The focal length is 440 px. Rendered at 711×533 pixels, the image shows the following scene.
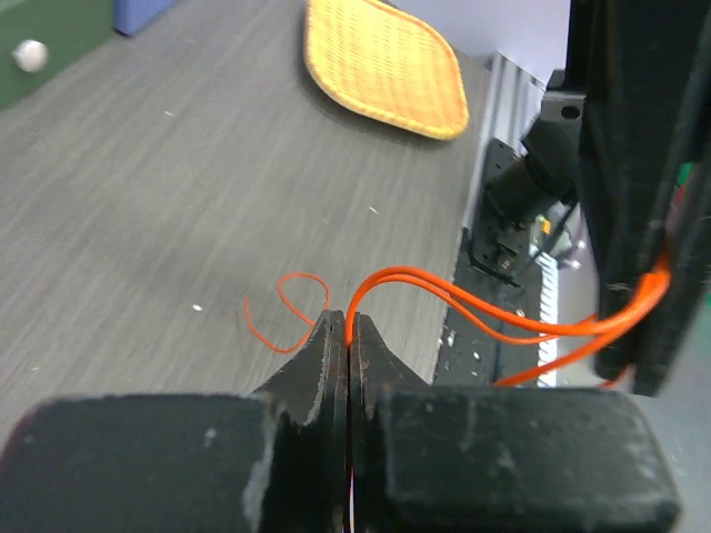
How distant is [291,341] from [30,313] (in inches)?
6.34

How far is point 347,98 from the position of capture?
1.394ft

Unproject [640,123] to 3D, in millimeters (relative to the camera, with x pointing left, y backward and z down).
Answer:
(-59, -89, -30)

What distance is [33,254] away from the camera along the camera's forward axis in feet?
0.886

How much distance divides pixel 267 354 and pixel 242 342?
1.9cm

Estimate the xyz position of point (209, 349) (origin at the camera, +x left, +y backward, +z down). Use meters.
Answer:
(0.098, -0.291, 0.054)

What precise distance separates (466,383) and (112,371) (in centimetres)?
26.4

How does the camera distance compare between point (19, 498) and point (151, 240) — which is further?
point (151, 240)

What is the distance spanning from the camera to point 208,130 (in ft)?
1.212

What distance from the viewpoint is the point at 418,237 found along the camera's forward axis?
41.9 cm

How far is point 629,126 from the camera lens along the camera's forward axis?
91mm

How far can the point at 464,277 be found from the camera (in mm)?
422

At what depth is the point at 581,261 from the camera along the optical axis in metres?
0.517

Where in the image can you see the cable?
(467, 302)

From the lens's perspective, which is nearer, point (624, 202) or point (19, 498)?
point (19, 498)

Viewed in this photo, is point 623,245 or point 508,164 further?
point 508,164

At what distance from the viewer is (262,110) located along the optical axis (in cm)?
40.5

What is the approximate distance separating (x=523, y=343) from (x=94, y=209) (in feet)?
1.194
